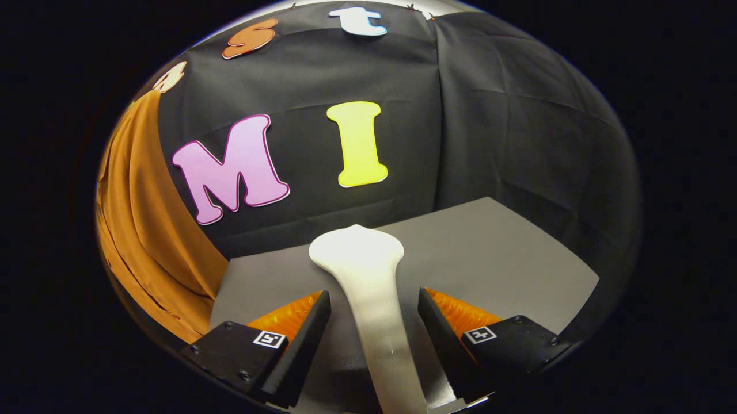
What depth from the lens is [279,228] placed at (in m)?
0.590

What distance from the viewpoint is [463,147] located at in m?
0.645

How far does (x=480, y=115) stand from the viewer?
0.514 metres

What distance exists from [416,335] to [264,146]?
0.583 metres

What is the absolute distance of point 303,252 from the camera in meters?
0.237

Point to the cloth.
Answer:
(144, 230)

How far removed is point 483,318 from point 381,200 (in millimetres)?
653

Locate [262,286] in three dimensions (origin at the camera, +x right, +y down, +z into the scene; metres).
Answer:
(-0.133, 0.101, 0.187)

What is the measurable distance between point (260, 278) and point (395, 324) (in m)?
0.177

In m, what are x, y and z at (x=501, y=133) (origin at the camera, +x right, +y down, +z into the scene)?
(0.458, -0.329, 0.488)

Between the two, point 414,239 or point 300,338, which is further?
point 414,239

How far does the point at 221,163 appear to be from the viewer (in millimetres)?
400

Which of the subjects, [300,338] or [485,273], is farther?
[485,273]

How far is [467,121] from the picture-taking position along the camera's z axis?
1.869 ft

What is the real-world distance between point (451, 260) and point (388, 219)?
583 mm

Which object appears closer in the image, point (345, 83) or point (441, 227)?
point (441, 227)

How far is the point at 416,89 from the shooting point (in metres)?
0.539

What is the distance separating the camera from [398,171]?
68.9cm

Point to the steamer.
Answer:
[368,288]
